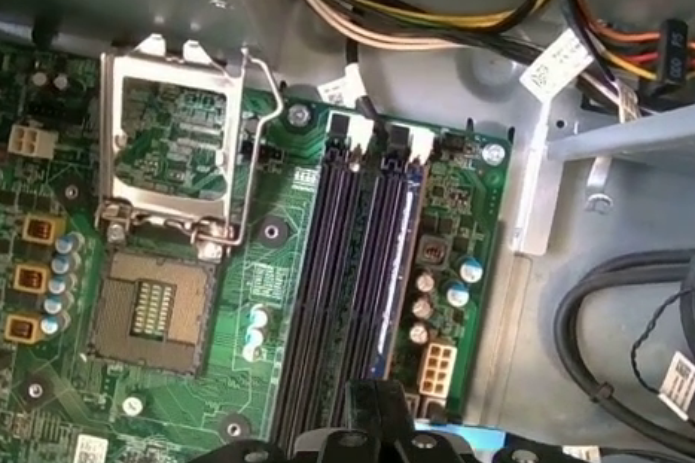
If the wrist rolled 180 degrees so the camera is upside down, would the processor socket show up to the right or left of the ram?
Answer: right
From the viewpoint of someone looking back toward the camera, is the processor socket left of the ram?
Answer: no
